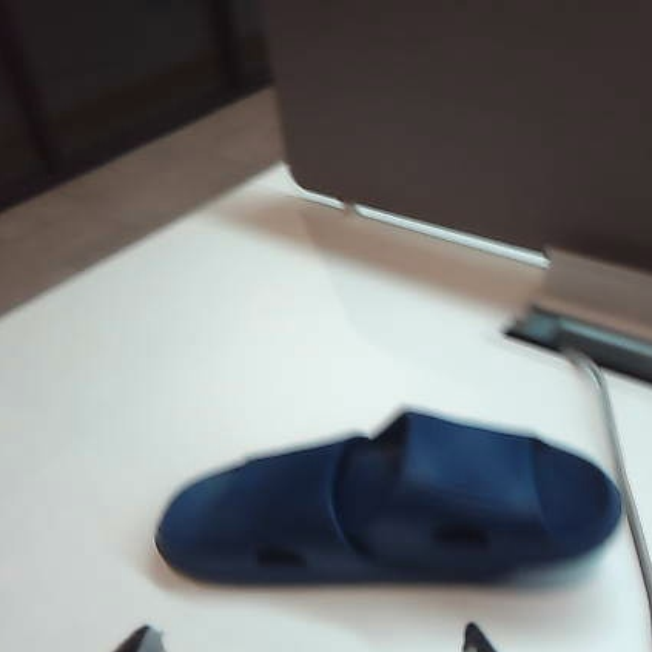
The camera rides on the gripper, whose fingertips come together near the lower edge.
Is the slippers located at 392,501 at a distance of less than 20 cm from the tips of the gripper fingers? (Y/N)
N
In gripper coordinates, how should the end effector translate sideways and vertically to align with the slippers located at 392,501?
right by 1.3 cm, down by 22.3 cm
